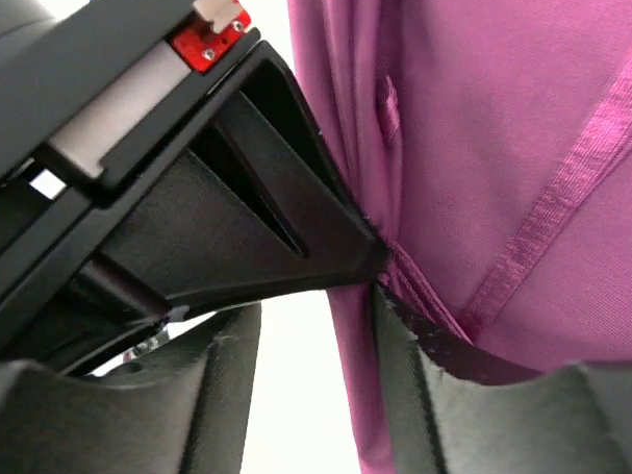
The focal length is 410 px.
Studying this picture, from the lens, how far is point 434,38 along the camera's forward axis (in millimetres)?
114

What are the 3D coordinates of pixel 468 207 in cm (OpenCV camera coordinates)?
(4.5, -0.9, 12.0)

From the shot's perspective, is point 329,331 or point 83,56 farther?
point 329,331

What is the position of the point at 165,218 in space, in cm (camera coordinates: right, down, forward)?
(-3.1, -0.4, 8.4)

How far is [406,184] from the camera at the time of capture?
13.4 centimetres

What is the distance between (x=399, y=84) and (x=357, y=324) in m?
0.082

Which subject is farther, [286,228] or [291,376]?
[291,376]

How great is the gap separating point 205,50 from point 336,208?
5.9cm

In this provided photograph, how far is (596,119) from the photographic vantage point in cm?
9.3

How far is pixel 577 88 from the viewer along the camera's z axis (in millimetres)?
94

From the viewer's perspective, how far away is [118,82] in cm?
7.0

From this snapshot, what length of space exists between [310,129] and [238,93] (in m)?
0.020

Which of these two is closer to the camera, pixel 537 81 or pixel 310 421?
pixel 537 81

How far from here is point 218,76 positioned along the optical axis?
0.277 ft

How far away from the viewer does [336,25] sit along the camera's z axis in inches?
4.62

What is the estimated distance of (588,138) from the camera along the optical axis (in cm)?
9.5

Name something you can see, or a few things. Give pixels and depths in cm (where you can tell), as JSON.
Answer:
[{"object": "napkin", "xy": [489, 121], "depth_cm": 11.0}, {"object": "stitched hem band", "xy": [573, 183]}]

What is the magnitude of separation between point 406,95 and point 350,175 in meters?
0.031
